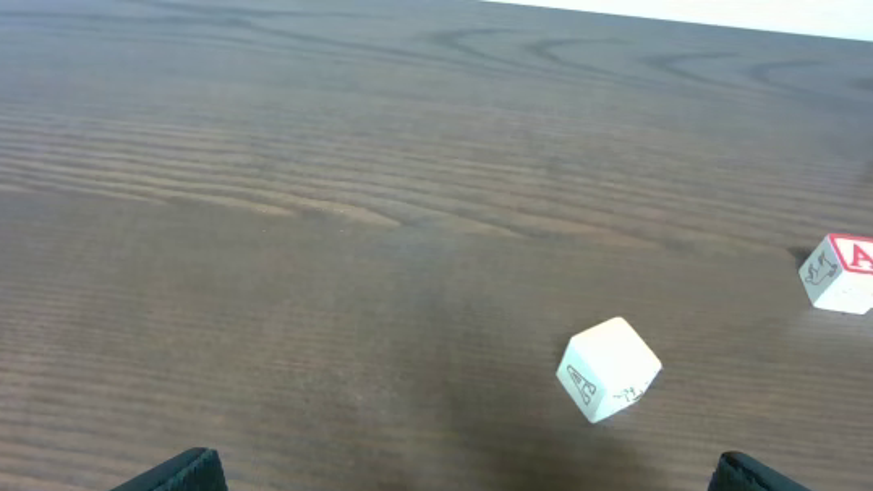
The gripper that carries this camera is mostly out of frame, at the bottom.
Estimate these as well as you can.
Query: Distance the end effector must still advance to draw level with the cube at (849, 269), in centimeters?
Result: 18.1 centimeters
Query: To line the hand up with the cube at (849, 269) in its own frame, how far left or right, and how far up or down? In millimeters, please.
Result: 203 millimeters to the right, then 37 millimeters down
